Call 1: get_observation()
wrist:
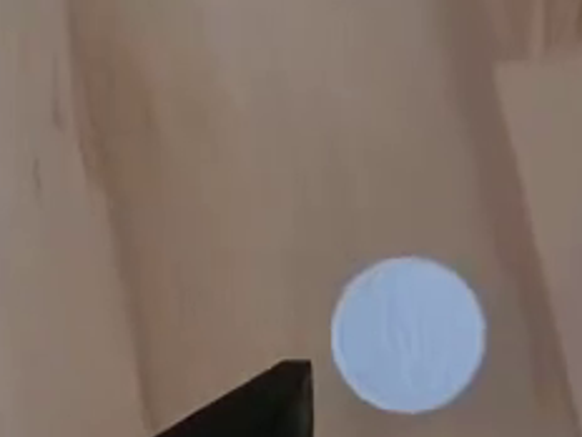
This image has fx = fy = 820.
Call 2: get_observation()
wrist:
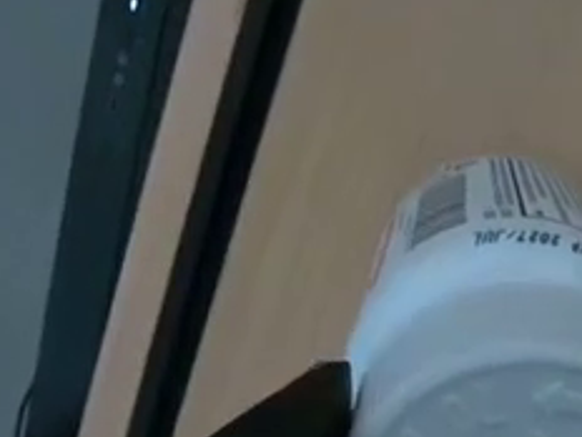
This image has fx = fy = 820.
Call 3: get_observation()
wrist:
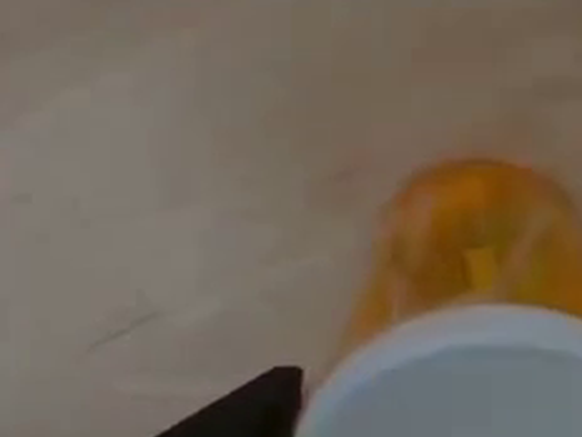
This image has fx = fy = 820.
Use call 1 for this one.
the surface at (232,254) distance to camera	28.4 cm.
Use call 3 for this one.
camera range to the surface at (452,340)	7.6 cm.
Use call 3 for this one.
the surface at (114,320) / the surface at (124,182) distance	2.9 cm.
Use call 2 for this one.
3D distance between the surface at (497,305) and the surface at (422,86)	9.4 cm.
